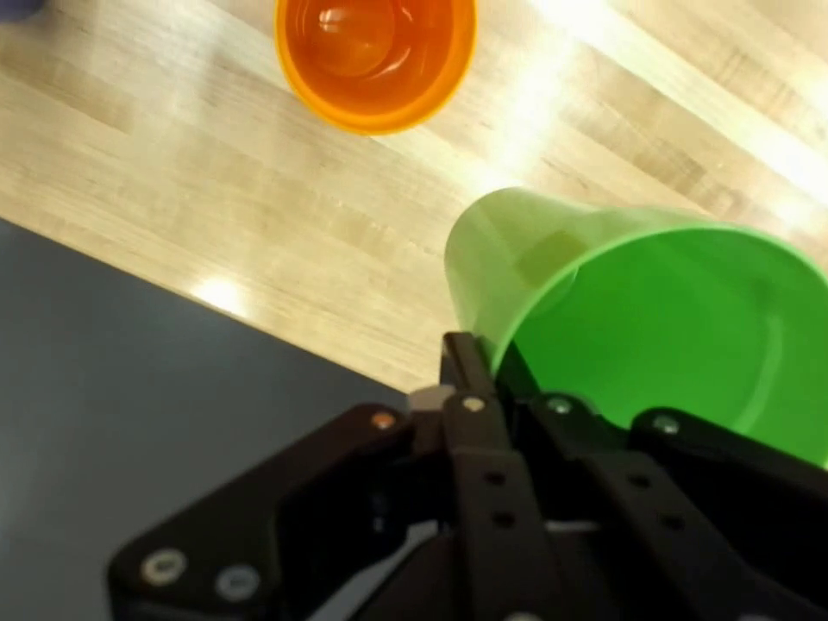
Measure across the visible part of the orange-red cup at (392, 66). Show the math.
True span ≈ 8.3 cm
Opposite edges: (282, 66), (467, 66)
Apparent span = 467 − 282 = 185 px
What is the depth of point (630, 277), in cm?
23.6
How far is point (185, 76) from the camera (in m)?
0.436
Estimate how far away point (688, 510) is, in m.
0.090
